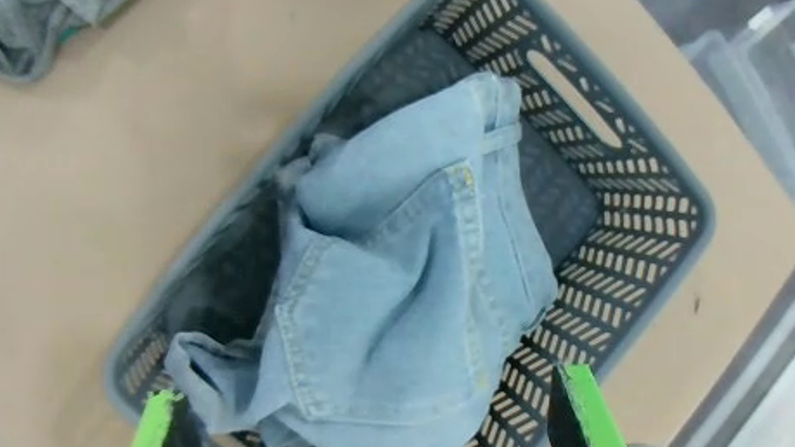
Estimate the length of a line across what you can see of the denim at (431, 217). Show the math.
Physical size ≈ 26.3 cm
Endpoints: (286, 446), (515, 85)
Apparent size = √((515 - 286)² + (446 - 85)²) = 428 px
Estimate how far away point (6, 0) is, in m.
0.273
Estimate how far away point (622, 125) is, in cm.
35.5
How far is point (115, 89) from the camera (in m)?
0.354
